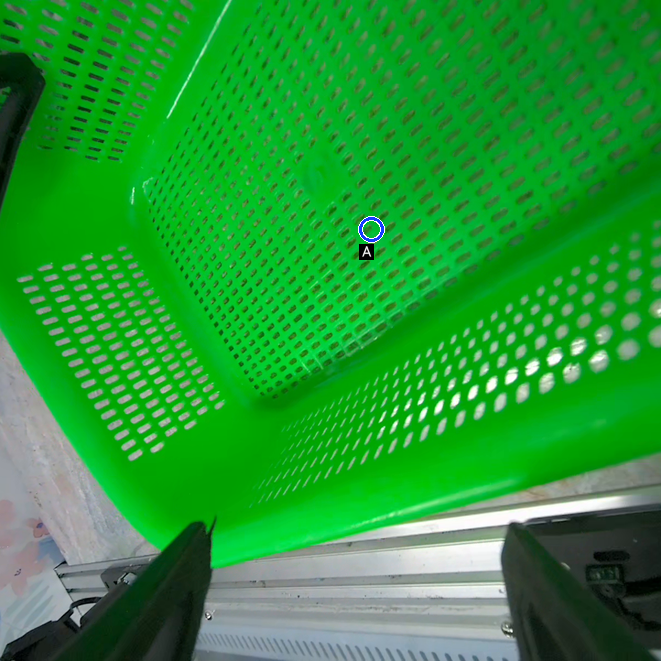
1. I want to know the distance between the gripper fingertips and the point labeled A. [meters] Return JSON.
{"value_m": 0.154}
